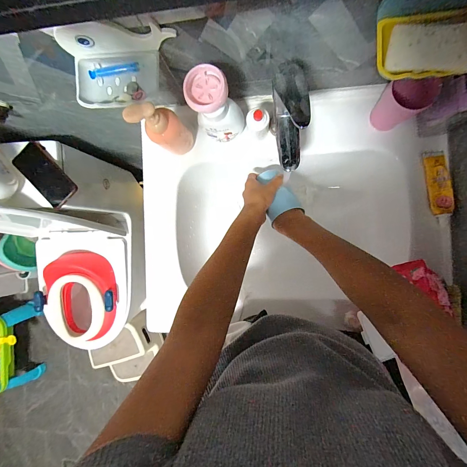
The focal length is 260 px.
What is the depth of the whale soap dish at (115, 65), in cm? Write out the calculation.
Opposite edges: (53, 36), (176, 36)
Physical span ≈ 17.4 cm
Span in the image = 176 - 53 = 123 px
Distance = focal length * physical span / span in the image = 260 * 17.4 / 123 = 36.8 cm
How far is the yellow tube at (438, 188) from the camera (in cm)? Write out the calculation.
Opposite edges: (433, 152), (443, 215)
Physical span ≈ 11.7 cm
Span in the image = sqrt((443 - 433)^2 + (215 - 152)^2) = 64 px
Distance = focal length * physical span / span in the image = 260 * 11.7 / 64 = 47.5 cm
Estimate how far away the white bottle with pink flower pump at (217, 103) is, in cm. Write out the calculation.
Opposite edges: (194, 66), (230, 140)
Physical span ≈ 14.2 cm
Span in the image = sqrt((230 - 194)^2 + (140 - 66)^2) = 82 px
Distance = focal length * physical span / span in the image = 260 * 14.2 / 82 = 45.0 cm
